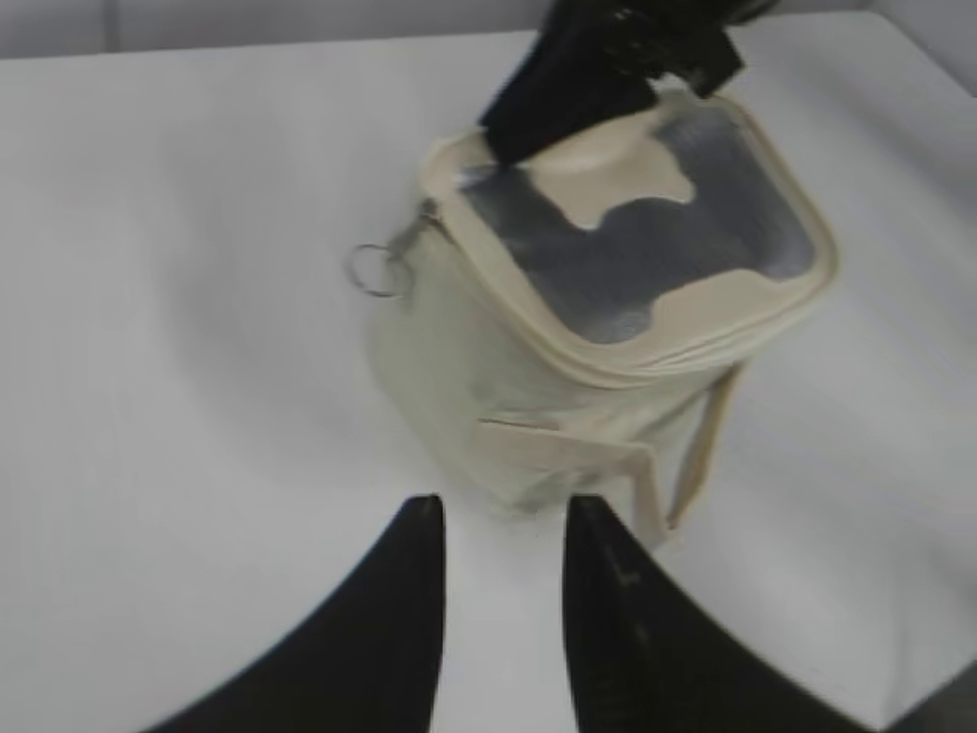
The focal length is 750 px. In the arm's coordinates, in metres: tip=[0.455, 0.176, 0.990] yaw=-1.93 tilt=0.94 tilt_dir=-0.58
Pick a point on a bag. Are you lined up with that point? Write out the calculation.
Bag: at (663, 229)
Spot straight below the gripper: (333, 704)
Error right in the picture ≈ 0.082 m
Error up in the picture ≈ 0.143 m
Picture right, in the arm's axes = (cos(yaw), sin(yaw)) = (cos(-1.93), sin(-1.93)) = (-0.352, -0.936)
Picture up, in the arm's axes = (-sin(yaw), cos(yaw)) = (0.936, -0.352)
Move = error right * picture right + error up * picture up = 0.082 * (-0.352, -0.936) + 0.143 * (0.936, -0.352) = (0.105, -0.127) m
Goal = tip + move = (0.455, 0.176) + (0.105, -0.127) = (0.560, 0.049) m
Length of the move = sqrt(0.105^2 + (-0.127)^2) = 0.165 m
Lined up (within 0.02 m)? 0.165 >= 0.02, so no
